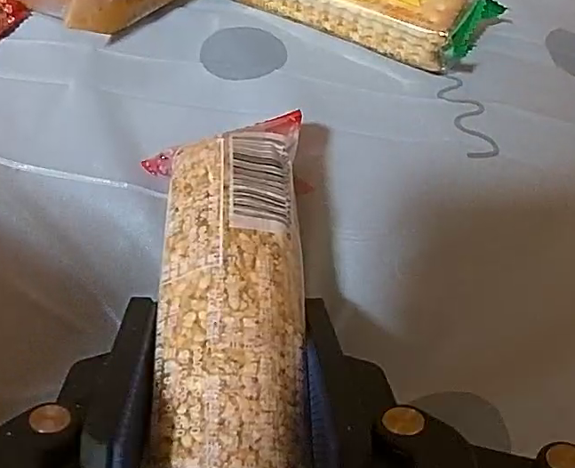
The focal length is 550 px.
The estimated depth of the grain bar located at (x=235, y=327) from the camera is 3.8 in.
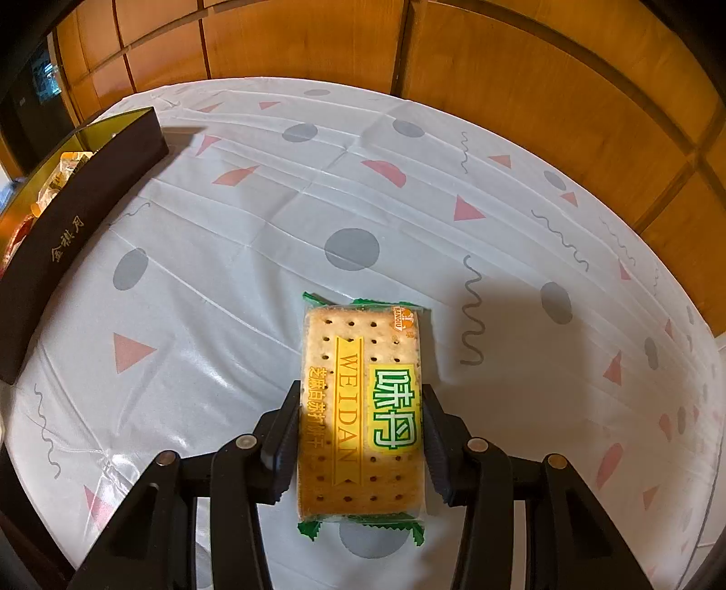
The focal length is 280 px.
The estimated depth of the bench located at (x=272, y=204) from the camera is 6.3 in.
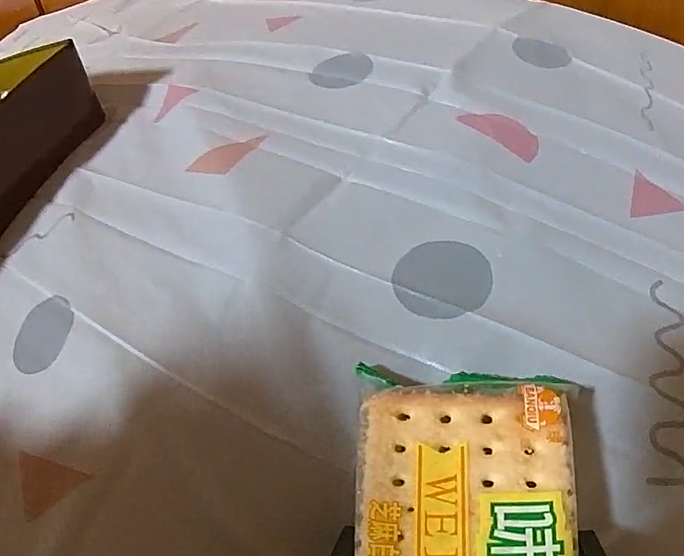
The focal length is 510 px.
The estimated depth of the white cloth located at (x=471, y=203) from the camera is 6.8 in.
